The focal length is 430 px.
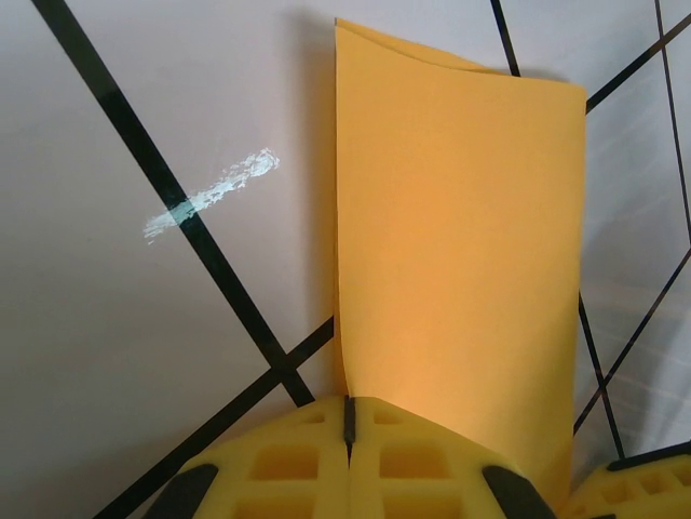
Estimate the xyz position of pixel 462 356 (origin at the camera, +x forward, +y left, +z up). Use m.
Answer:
(0.114, -0.032, -0.025)

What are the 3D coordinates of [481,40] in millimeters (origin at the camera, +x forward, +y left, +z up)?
(111, -36, 58)

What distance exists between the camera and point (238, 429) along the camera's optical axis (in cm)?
8.1

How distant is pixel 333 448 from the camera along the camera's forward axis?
69 millimetres

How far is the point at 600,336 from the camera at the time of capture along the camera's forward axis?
0.163 metres

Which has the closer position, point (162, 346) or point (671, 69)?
point (162, 346)

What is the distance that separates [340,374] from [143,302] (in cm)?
4.4

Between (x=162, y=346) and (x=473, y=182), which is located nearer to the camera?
(x=162, y=346)

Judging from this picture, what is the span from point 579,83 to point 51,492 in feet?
0.566

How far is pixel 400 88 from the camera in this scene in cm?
9.5

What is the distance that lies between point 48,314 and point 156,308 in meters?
0.015

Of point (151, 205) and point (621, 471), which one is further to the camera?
point (621, 471)

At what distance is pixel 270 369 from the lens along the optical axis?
8.4 cm

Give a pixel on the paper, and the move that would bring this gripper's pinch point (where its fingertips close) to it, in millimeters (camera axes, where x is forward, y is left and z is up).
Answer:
(460, 238), offset (16, -29, 40)

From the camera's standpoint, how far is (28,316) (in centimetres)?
6.1

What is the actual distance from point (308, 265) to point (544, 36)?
0.343ft

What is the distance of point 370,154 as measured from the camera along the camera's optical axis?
92 mm

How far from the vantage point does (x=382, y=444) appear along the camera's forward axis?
70mm
